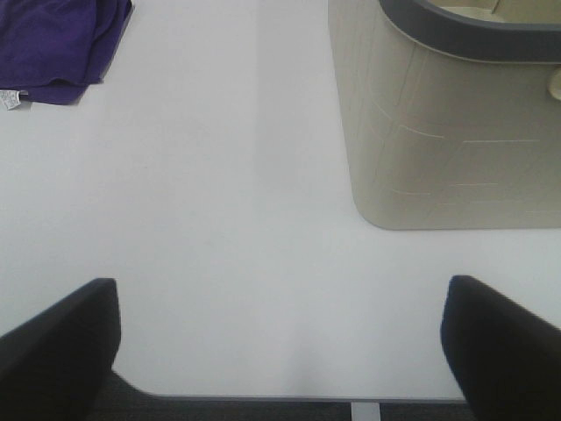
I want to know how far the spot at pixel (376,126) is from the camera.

roughly 11.2 inches

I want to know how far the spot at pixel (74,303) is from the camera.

roughly 3.9 inches

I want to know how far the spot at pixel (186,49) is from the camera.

roughly 19.4 inches

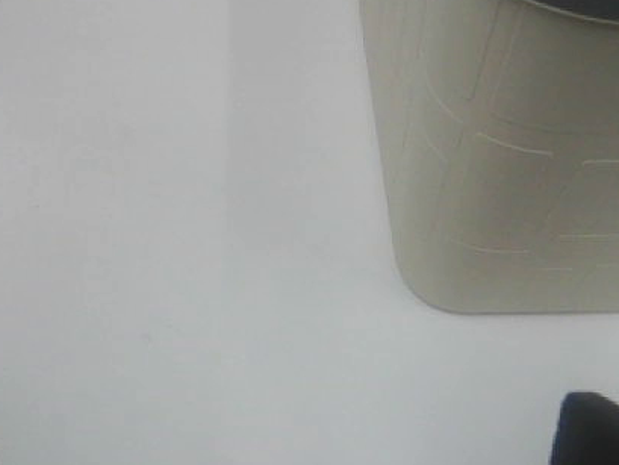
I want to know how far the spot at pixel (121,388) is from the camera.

roughly 13.5 inches

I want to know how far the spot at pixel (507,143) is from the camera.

roughly 10.2 inches

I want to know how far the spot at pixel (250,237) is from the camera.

roughly 15.5 inches

